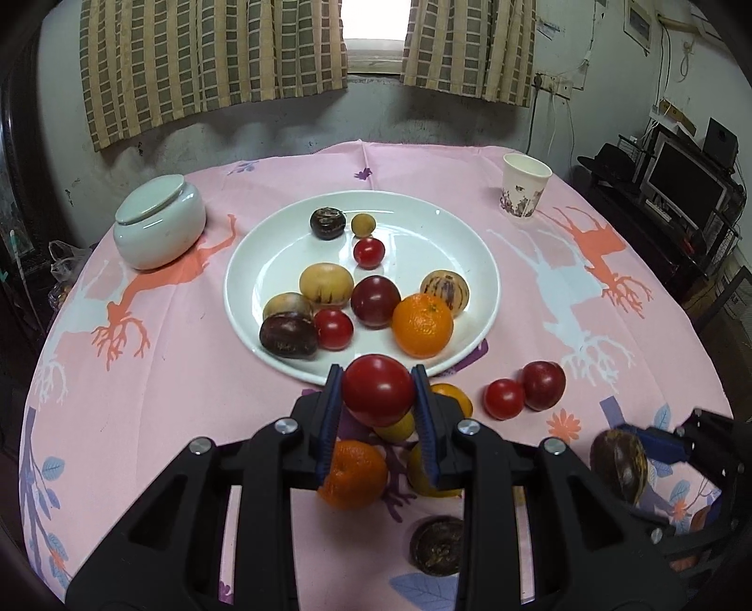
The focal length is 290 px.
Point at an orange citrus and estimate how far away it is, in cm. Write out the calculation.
Pixel: (421, 319)
Opposite edges: (399, 347), (444, 302)
Apparent size = sqrt((444 - 399)^2 + (347 - 302)^2) = 64 px
True size ≈ 4.6 cm
Distance = focal length * true size / apparent size = 290 * 4.6 / 64 = 20.8 cm
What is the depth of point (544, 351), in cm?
23.3
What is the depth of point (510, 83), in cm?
65.4
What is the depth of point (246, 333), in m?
0.20
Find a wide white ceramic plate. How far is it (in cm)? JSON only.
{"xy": [424, 238], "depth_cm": 32.4}
